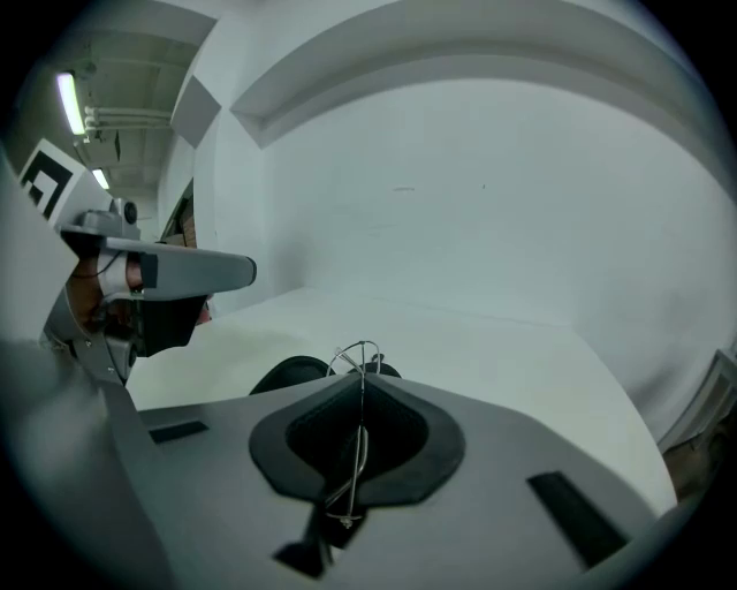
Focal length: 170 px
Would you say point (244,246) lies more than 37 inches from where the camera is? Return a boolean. False
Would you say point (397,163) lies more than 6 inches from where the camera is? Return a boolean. True
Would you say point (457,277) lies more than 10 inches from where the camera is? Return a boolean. True
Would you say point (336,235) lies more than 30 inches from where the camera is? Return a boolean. False
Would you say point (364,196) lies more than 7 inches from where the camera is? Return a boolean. True
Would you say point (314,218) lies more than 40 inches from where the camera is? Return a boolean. False
